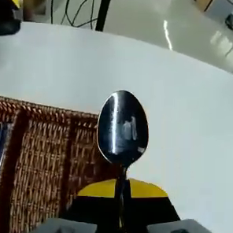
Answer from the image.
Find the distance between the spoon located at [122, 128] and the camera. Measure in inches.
Around 5.5 in.

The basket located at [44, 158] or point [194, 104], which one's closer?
The basket located at [44, 158].

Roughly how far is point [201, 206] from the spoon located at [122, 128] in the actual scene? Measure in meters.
Around 0.258 m.

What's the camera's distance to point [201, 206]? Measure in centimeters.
Around 25.6 cm.

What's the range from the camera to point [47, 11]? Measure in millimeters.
Around 1529 mm.

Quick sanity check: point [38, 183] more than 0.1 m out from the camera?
Yep.

